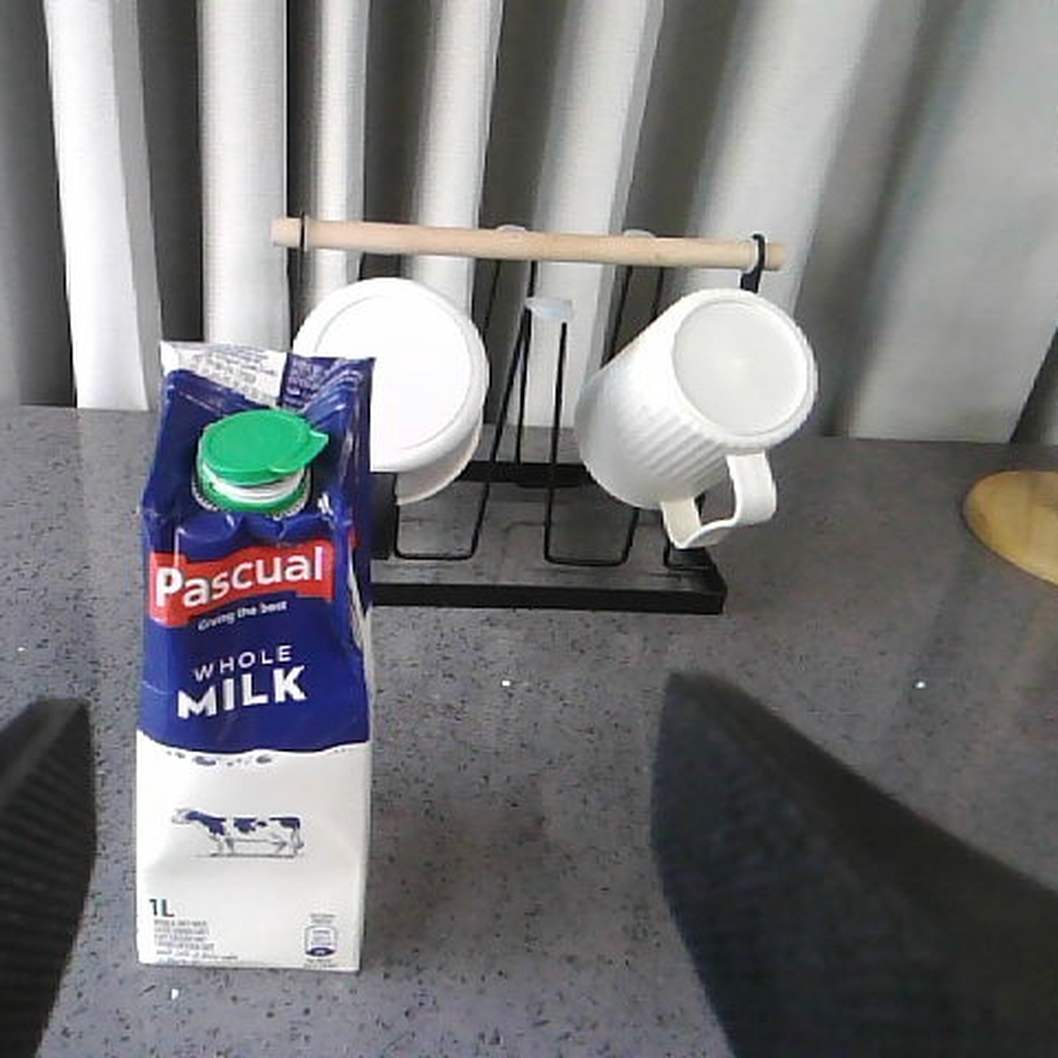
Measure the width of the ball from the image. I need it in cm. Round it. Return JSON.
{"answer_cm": null}
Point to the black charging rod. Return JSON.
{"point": null}
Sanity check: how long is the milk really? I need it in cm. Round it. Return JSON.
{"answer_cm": 21}
